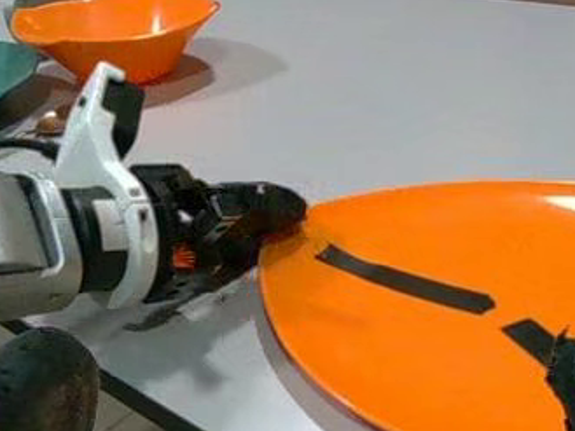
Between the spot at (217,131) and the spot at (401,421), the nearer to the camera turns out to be the spot at (401,421).
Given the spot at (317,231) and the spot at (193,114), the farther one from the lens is the spot at (193,114).
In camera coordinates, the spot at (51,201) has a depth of 28 cm.
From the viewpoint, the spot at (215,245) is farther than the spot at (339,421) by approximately 5 cm.
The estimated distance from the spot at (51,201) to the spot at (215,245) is 8 cm.
